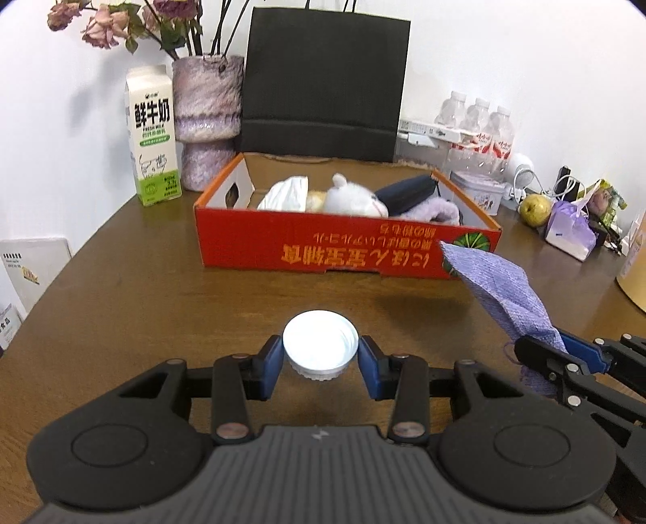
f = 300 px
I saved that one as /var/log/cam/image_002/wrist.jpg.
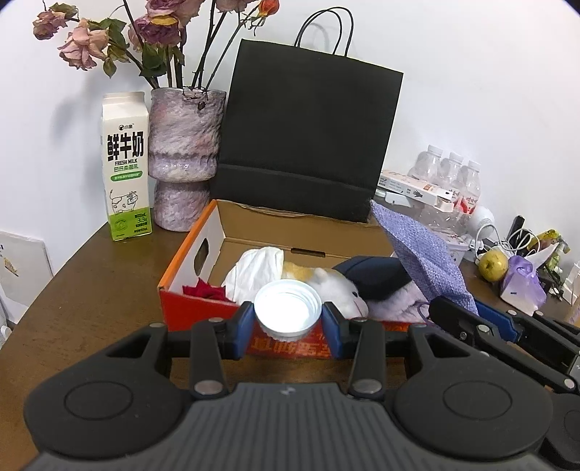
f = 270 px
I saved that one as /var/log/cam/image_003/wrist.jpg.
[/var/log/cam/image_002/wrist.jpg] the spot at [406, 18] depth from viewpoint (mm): 418
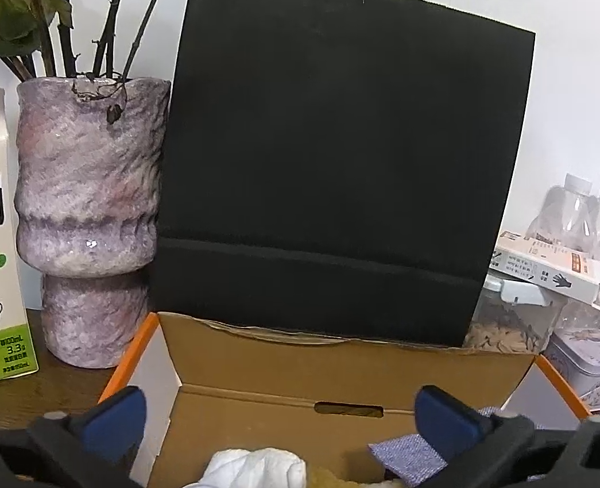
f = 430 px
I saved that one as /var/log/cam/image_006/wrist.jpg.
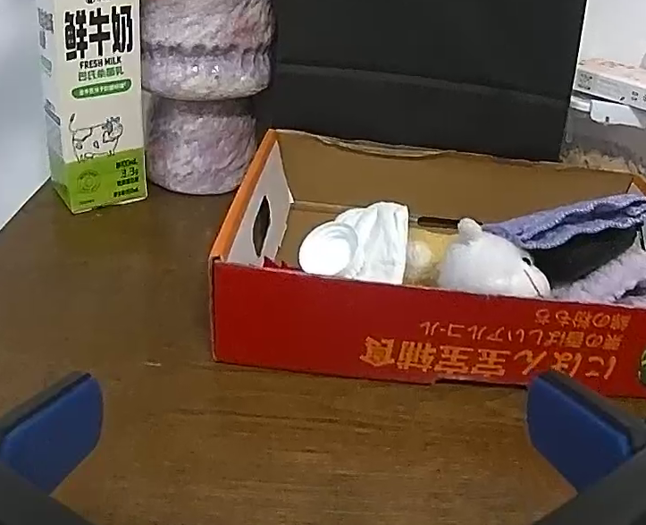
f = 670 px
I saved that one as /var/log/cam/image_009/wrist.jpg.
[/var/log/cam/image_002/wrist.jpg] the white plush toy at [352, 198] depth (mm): 276
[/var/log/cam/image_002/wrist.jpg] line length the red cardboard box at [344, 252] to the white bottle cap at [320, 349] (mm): 170
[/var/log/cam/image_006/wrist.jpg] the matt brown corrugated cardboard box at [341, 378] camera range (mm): 326
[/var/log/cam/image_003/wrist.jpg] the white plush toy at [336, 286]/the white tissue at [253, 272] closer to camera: white plush toy
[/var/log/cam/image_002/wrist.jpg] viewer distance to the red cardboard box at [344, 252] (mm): 299
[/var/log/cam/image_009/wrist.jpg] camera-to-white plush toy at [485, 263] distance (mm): 353
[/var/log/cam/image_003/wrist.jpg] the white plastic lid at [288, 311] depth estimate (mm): 145
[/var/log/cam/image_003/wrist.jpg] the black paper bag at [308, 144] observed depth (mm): 387
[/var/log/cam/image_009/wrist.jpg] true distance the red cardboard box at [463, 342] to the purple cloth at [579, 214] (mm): 101
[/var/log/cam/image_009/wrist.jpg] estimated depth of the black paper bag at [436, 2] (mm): 504
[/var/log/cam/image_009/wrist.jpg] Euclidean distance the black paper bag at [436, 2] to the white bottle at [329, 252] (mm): 236
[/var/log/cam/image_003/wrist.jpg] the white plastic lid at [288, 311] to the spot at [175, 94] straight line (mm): 343
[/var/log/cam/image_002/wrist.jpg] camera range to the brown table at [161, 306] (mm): 253
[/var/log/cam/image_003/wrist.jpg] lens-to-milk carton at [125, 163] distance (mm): 335
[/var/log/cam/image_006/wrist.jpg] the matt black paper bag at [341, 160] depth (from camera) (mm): 291
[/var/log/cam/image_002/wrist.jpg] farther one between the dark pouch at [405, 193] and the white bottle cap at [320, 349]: dark pouch
